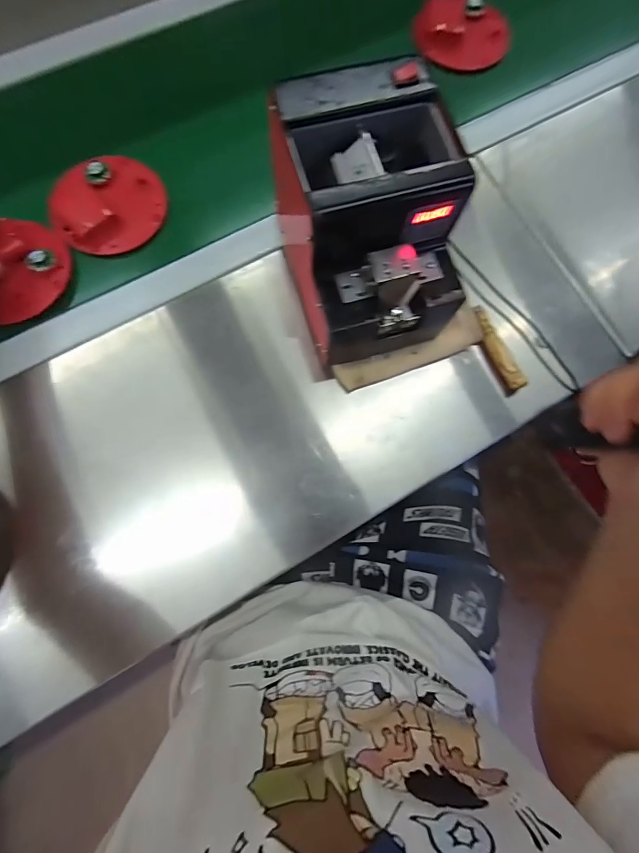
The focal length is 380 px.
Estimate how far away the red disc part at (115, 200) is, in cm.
41.9
